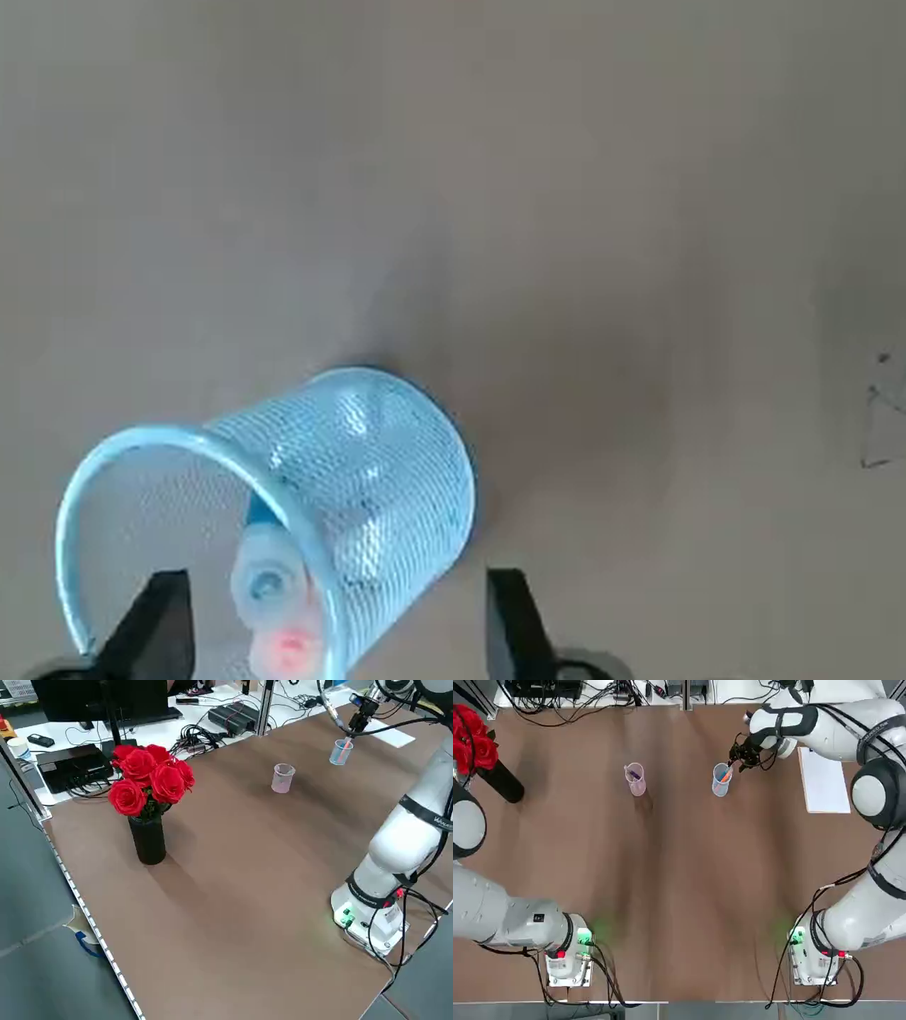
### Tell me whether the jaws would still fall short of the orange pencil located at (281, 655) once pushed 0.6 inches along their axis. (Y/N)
Y.

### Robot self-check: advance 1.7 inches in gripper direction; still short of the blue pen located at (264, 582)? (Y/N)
N.

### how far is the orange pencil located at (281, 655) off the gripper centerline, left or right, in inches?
Left 0.7 inches.

